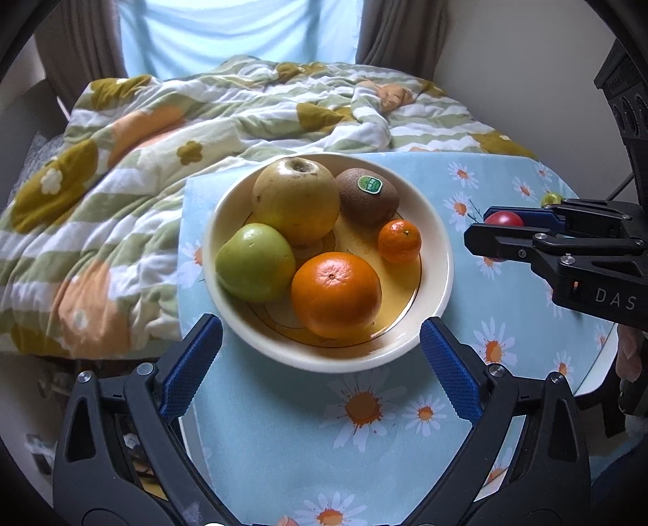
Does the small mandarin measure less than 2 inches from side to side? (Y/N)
Y
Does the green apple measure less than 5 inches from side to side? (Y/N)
Y
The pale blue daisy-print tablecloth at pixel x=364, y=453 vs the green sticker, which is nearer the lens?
The pale blue daisy-print tablecloth is nearer.
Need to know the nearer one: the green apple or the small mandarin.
The green apple.
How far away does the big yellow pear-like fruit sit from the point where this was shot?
Looks like 6.8 inches.
